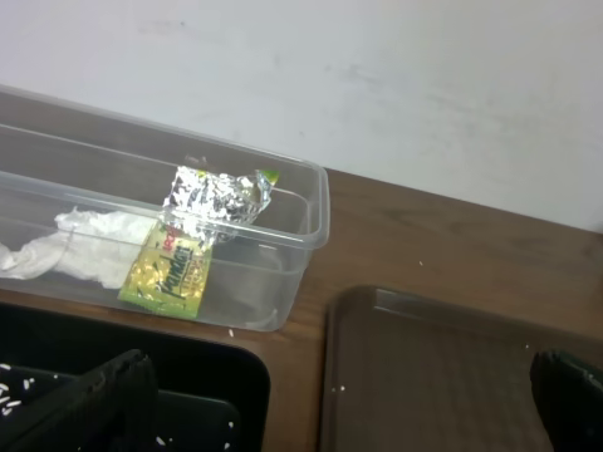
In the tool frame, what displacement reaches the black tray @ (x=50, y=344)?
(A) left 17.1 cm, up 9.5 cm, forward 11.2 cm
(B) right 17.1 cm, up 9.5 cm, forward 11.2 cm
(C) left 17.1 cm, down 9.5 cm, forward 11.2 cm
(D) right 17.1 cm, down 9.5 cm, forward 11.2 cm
C
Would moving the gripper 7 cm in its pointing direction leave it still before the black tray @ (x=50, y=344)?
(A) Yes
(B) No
A
